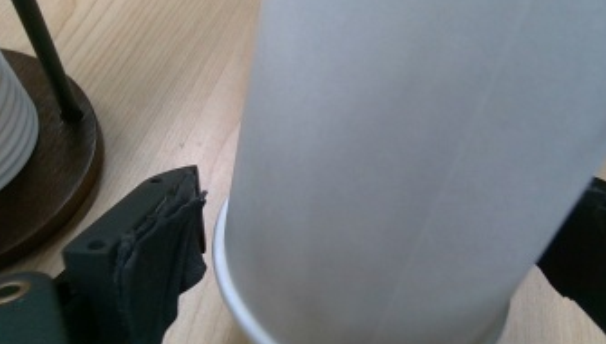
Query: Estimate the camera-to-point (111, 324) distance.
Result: I'd estimate 65 mm.
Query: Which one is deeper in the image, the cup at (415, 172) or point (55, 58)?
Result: That's point (55, 58).
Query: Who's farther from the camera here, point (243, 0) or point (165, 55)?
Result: point (243, 0)
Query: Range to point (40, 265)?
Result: Approximately 152 mm.
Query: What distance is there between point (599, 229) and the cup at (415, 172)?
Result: Around 47 mm.
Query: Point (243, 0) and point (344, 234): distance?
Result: I get 226 mm.
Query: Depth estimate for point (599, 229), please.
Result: Around 73 mm.
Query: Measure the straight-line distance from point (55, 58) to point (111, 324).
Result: I'd say 121 mm.
